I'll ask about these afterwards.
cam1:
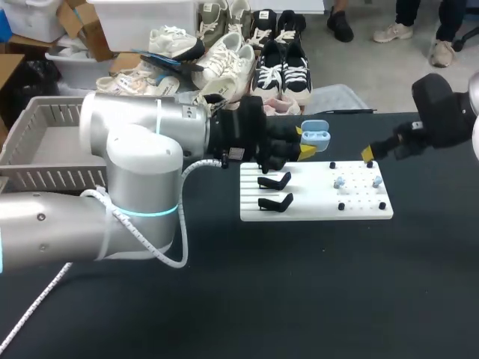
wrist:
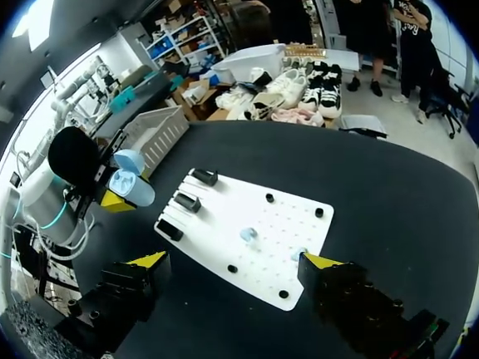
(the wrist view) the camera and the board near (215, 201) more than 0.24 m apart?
yes
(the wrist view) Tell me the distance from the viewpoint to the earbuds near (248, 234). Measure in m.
about 0.221 m
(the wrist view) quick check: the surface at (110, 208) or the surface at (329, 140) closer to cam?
the surface at (110, 208)
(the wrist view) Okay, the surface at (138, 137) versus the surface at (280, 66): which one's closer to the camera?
the surface at (138, 137)
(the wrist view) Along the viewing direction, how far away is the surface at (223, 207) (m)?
about 0.296 m
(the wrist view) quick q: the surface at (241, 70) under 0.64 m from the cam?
no
